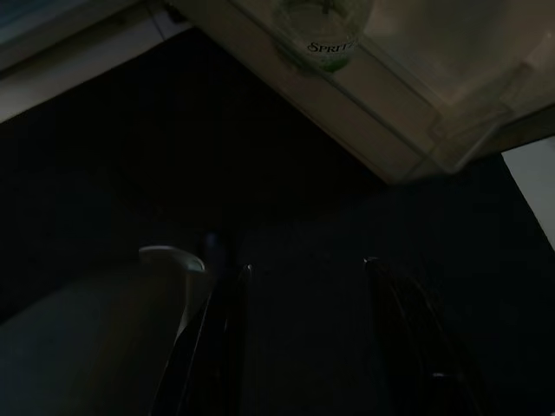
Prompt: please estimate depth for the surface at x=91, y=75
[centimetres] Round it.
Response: Estimated at 59 cm.

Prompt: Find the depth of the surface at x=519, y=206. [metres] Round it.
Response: It's 0.61 m away.

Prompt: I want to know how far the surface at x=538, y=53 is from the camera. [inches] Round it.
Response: 9 in from the camera.

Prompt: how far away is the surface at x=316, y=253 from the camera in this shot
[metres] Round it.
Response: Maybe 0.59 m.

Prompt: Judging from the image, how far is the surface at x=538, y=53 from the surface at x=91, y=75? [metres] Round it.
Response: Straight line: 0.62 m.

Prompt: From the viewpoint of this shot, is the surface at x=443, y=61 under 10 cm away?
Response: no

